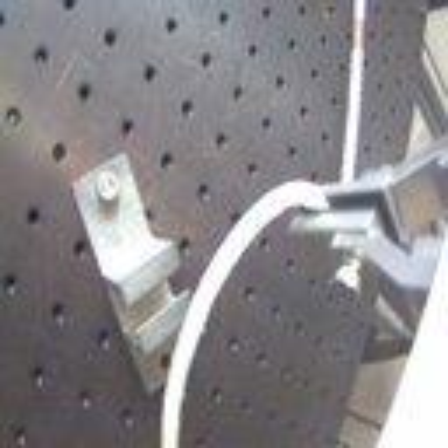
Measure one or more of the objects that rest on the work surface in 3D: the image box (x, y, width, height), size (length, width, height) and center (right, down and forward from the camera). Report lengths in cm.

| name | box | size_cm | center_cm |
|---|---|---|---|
| metal bracket | [74, 154, 115, 238] | [8.6, 2.9, 2.8] | [-3.7, 2.0, 16.3] |

